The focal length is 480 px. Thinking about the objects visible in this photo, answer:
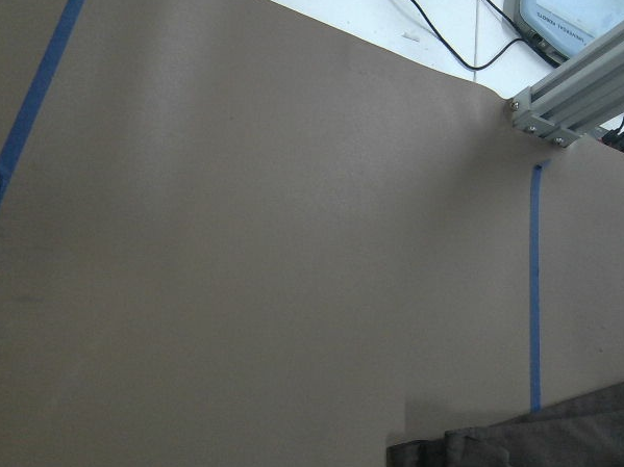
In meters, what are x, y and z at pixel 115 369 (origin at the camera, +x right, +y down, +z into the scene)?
(-0.113, 0.079, 0.277)

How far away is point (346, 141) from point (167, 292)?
0.587 ft

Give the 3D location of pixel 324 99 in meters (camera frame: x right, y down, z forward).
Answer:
(0.010, -0.106, 0.385)

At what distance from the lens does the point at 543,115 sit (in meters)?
0.431

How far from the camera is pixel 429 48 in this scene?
23.36 inches

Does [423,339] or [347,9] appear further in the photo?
[347,9]

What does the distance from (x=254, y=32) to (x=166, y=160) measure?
5.19 inches

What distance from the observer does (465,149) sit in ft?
1.391

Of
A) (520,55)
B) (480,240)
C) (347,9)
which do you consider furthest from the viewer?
(520,55)

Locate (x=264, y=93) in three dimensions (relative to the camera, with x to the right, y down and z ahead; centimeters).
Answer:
(-3.6, -10.6, 36.6)

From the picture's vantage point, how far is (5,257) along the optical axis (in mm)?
274

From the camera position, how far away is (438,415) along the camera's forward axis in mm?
343

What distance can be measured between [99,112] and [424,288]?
0.260 m

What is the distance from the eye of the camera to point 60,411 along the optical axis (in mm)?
262

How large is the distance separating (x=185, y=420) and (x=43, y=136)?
0.194 meters

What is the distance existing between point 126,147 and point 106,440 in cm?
17.9

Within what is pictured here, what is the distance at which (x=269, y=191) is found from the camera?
13.59 inches

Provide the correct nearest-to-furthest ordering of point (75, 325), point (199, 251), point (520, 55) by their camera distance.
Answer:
point (75, 325), point (199, 251), point (520, 55)

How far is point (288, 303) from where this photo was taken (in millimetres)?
326

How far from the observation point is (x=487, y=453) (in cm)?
34.7

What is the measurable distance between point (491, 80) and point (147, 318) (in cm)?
52.1

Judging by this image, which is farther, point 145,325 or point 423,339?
point 423,339

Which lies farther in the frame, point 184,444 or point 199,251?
point 199,251
